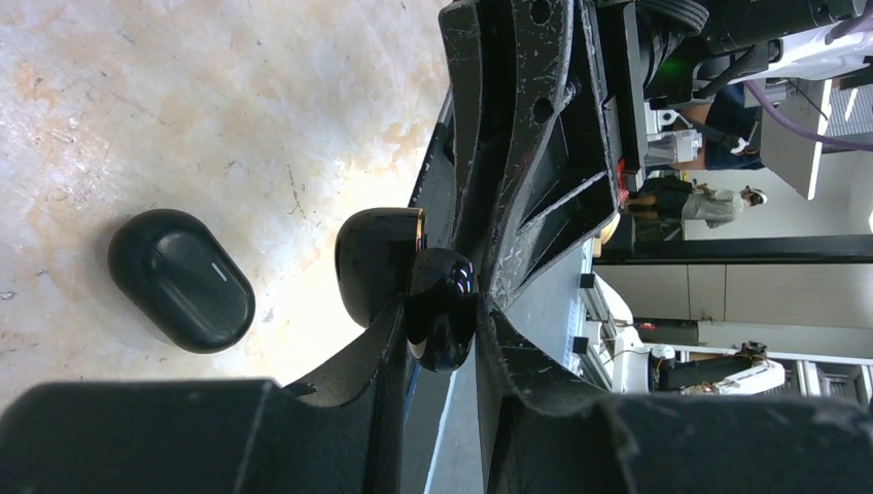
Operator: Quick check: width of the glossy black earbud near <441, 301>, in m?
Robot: 0.021
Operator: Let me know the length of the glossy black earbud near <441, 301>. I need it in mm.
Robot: 37
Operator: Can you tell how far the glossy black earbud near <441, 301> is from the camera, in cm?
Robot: 12.7
